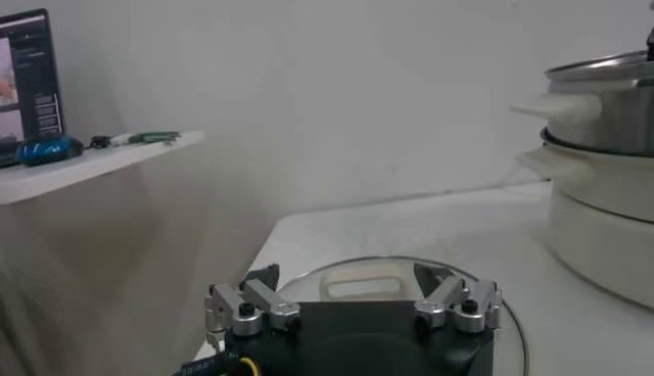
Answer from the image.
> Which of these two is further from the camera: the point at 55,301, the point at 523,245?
That would be the point at 55,301.
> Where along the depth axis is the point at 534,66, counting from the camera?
It's 0.597 metres away.
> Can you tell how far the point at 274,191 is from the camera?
Estimated at 0.723 metres.
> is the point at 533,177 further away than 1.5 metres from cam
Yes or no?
no
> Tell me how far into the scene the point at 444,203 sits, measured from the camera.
Its depth is about 0.631 metres.
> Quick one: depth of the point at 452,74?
It's roughly 0.616 metres from the lens.
